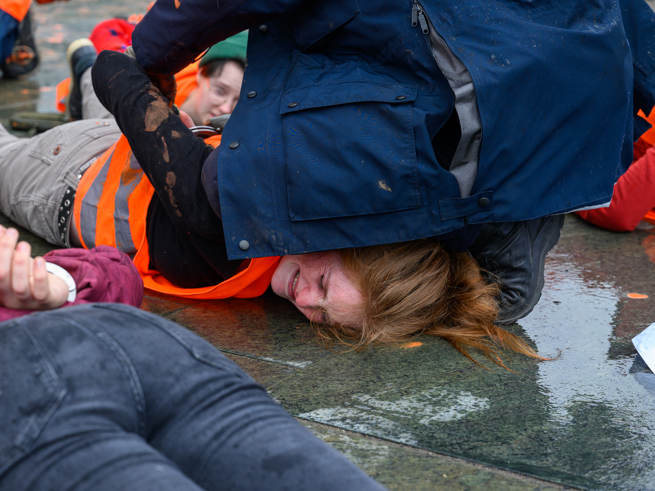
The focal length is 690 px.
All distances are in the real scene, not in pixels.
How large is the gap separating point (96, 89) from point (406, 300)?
4.15ft

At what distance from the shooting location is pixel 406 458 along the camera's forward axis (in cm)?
155

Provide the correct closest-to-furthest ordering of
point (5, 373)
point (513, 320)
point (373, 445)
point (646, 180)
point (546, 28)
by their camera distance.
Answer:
point (5, 373) → point (373, 445) → point (546, 28) → point (513, 320) → point (646, 180)

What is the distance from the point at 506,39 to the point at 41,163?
6.53 feet

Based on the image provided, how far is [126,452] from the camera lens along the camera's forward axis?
3.48 ft

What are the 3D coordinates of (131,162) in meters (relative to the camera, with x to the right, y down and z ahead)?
(-0.72, -0.31, 2.53)

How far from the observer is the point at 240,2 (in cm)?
199

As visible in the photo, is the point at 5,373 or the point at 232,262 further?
the point at 232,262

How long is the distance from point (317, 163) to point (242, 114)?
1.11 feet

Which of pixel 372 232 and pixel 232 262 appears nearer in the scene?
pixel 372 232

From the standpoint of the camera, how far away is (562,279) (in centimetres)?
271

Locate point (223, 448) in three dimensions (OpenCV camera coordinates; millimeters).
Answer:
(-173, 340, 1153)

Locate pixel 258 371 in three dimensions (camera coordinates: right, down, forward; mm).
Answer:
(-195, 352, 1935)

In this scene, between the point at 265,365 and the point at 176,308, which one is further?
the point at 176,308

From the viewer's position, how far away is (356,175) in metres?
1.86

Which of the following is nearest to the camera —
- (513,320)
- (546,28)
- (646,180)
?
(546,28)

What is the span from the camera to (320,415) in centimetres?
171

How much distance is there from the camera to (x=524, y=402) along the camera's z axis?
5.92 feet

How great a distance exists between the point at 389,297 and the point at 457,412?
17.0 inches

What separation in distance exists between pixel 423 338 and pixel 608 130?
830 millimetres

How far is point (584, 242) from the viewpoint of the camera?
3.16 metres

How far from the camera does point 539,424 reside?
171cm

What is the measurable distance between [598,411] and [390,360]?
58cm
